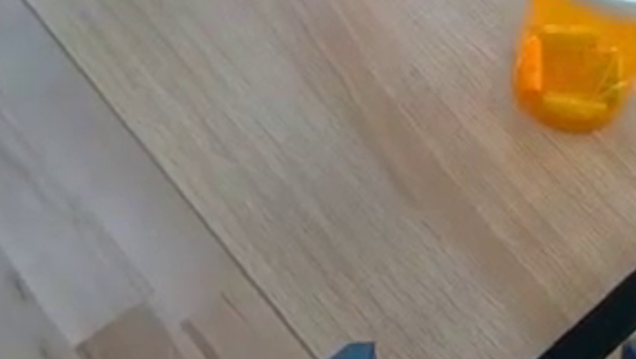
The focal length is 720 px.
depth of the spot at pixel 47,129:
16.0 inches.
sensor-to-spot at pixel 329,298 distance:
7.9 inches.
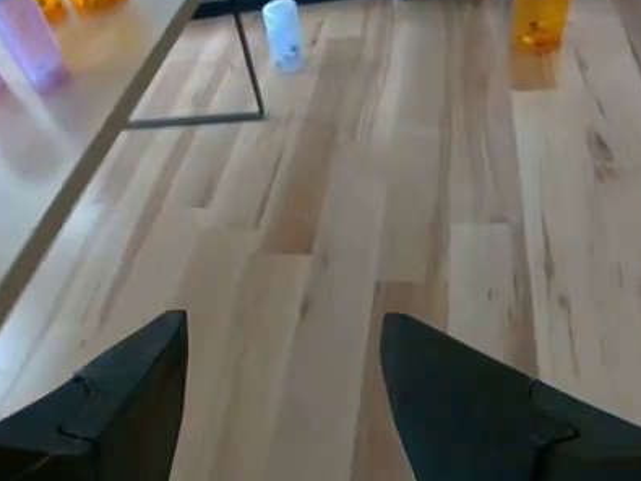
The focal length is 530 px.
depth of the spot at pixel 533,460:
2.6 inches.
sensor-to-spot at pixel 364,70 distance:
19.7 inches.
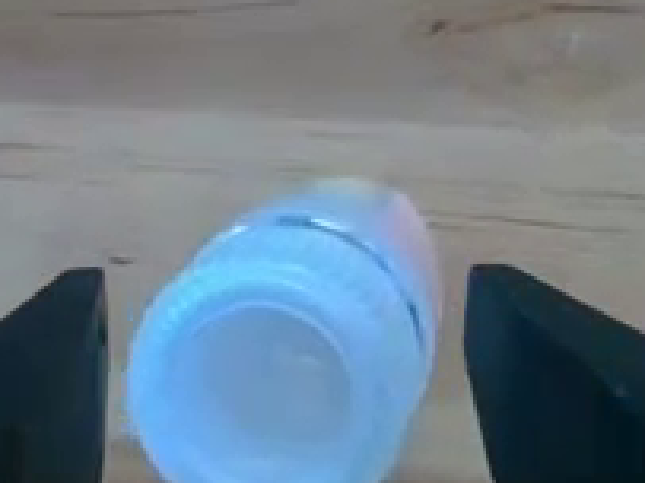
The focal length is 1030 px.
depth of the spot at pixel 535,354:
3.6 inches.
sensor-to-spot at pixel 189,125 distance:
6.8 inches.
